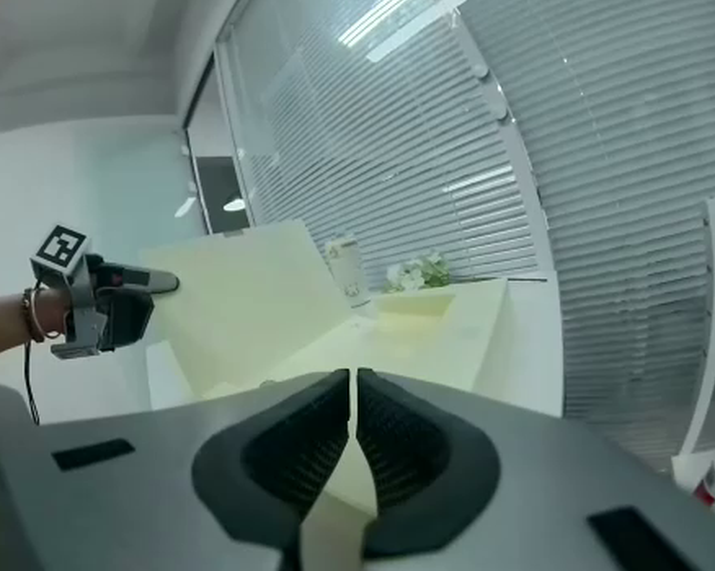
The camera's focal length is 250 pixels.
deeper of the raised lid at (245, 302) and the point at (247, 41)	the point at (247, 41)
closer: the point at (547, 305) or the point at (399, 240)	the point at (547, 305)
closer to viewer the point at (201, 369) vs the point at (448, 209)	the point at (201, 369)
